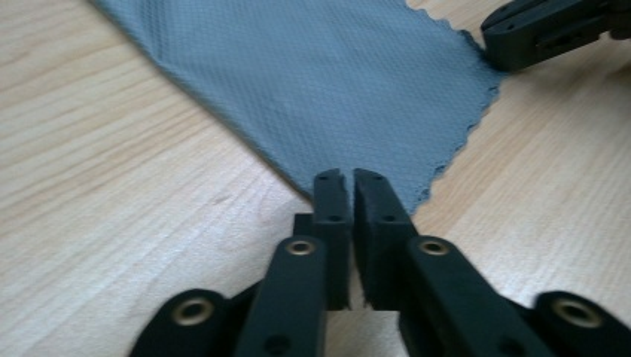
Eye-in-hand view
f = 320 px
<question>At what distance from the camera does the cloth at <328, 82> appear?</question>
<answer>about 0.135 m</answer>
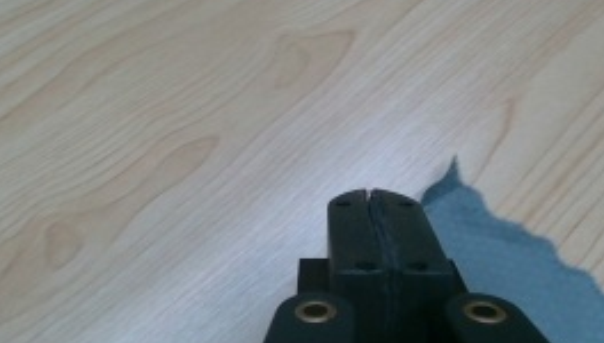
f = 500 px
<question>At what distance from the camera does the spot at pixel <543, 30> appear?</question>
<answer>about 0.190 m</answer>
